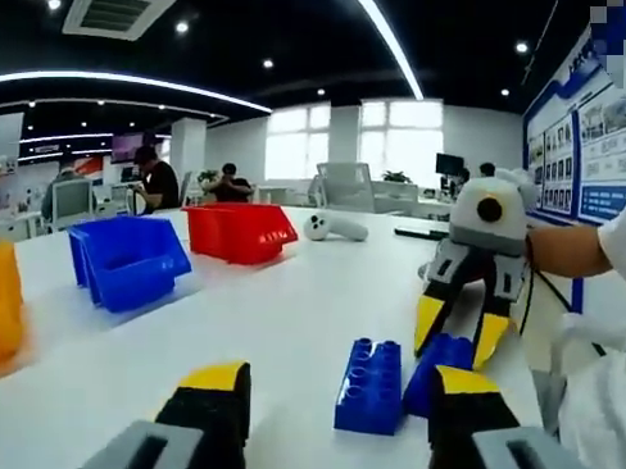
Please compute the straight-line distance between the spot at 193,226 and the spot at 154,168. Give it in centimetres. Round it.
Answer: 219 centimetres.
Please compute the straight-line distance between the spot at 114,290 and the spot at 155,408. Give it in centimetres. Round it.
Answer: 14 centimetres.
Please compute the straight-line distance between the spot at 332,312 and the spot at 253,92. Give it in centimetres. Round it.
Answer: 535 centimetres.
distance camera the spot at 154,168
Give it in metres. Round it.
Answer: 2.13 metres.
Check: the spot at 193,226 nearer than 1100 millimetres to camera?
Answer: Yes.
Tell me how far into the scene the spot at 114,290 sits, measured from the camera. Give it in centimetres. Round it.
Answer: 20 centimetres.
